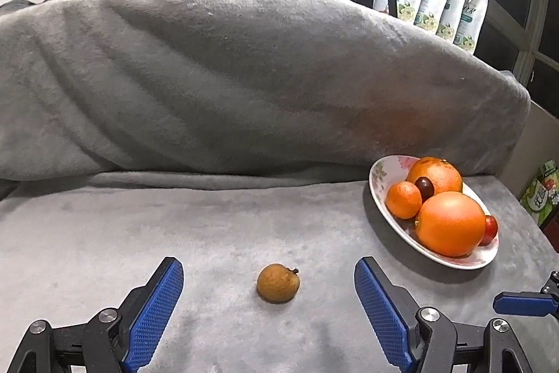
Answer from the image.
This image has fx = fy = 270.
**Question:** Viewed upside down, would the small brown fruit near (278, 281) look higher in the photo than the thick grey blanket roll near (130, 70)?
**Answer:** Yes.

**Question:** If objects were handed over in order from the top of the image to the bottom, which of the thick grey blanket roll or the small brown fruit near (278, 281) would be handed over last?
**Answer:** The small brown fruit.

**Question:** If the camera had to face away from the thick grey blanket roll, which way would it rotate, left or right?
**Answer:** Right.

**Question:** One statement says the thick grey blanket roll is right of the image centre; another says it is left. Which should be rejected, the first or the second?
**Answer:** The first.

